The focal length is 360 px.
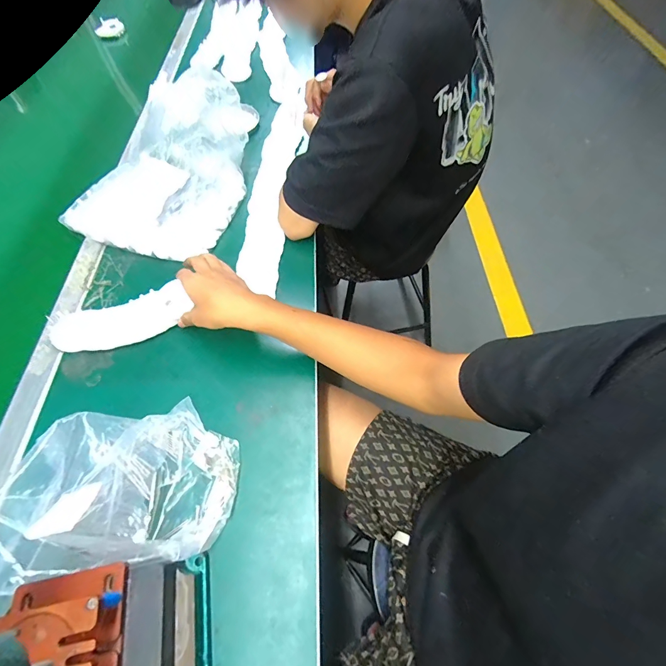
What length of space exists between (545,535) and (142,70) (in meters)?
1.465

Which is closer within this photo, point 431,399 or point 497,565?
point 497,565

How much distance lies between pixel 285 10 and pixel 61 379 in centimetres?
56.1

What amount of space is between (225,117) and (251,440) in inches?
21.16

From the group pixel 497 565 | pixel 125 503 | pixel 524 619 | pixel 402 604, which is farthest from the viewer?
pixel 402 604

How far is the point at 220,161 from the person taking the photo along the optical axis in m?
0.621

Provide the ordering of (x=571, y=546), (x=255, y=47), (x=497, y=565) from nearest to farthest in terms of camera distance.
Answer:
(x=571, y=546) → (x=497, y=565) → (x=255, y=47)

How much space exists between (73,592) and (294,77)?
3.269 ft

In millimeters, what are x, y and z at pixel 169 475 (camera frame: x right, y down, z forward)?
(-185, 161, 405)

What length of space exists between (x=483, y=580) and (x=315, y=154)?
52.6cm

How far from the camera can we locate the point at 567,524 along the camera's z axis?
0.806 feet

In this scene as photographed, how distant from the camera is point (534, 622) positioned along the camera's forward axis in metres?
0.254

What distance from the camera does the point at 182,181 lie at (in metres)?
0.599

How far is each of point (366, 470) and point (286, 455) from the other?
202 mm

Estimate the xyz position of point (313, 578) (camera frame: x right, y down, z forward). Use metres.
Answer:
(-0.020, 0.245, 0.358)

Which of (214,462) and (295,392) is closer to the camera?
(214,462)

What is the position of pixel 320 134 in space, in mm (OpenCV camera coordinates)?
(-17, -268, 485)

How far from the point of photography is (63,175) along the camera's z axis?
940mm

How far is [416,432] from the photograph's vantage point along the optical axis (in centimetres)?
60.1

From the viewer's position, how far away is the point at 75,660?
0.827 feet

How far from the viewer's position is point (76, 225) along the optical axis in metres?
0.583

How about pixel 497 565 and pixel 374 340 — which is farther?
pixel 374 340

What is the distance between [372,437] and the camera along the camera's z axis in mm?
575
